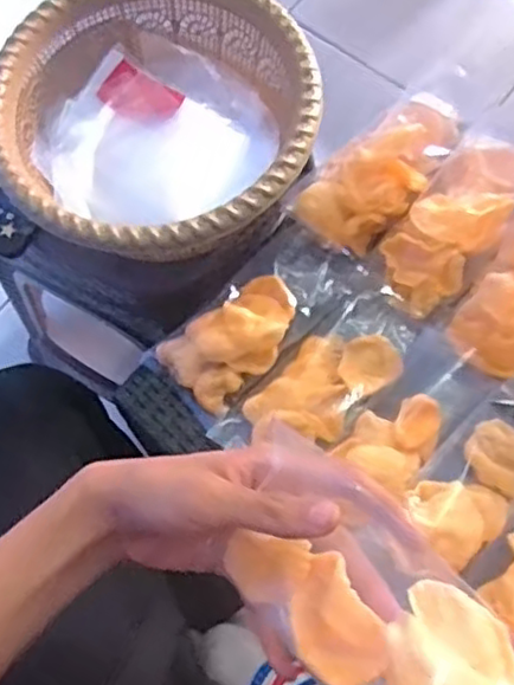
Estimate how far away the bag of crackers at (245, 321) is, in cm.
67.5
